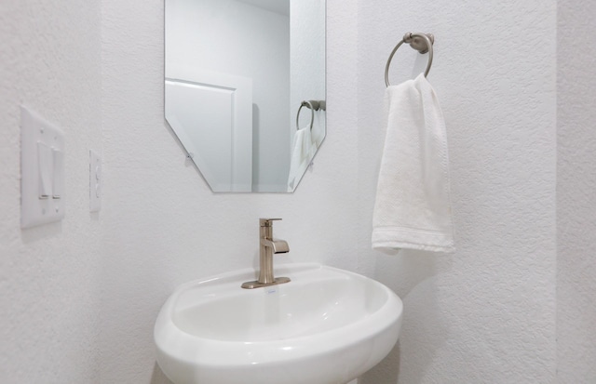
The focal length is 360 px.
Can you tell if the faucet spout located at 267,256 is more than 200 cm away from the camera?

no

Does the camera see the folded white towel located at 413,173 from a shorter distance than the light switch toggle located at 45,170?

no

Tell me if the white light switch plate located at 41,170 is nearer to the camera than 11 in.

no

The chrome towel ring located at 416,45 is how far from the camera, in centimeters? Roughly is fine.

81 cm

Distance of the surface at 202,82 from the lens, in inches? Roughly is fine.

33 in

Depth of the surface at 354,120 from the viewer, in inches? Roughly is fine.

41 in

